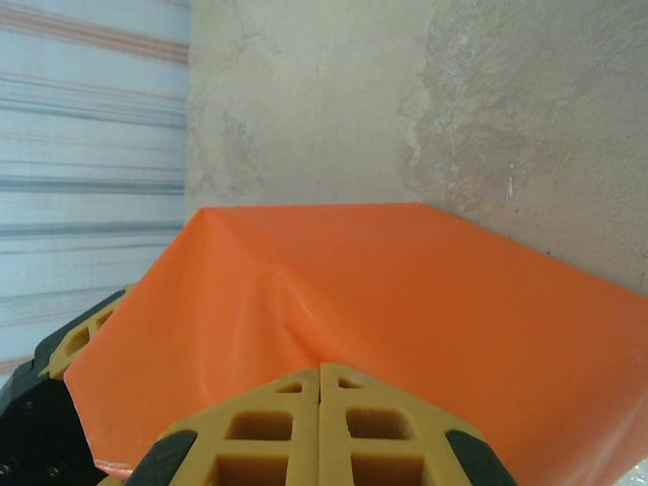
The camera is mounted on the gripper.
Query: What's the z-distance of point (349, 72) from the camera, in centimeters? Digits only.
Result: 31.4
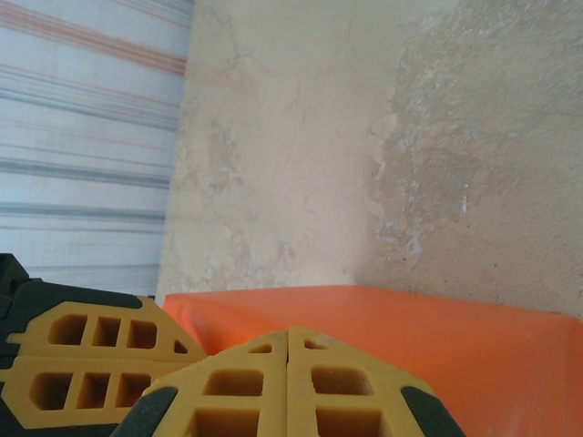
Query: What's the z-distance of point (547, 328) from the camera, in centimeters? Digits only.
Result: 15.7
